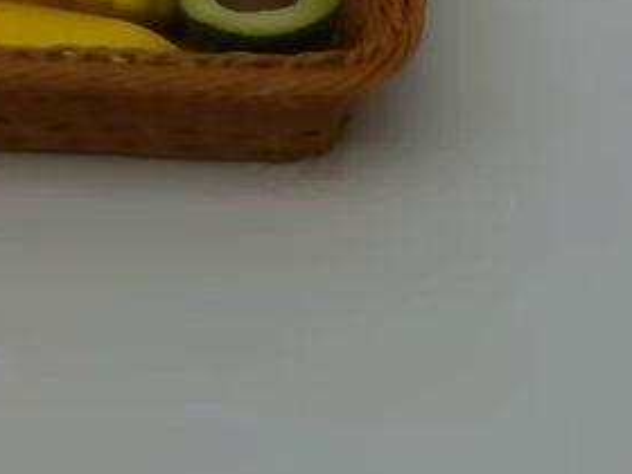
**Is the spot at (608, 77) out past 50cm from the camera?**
yes

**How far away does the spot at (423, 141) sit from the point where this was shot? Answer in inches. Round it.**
approximately 22in

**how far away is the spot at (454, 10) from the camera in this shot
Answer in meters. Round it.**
approximately 0.63m

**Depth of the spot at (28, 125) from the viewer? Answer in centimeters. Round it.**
approximately 53cm

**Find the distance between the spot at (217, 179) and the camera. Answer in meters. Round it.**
approximately 0.55m

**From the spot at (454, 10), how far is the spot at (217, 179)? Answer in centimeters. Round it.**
approximately 16cm

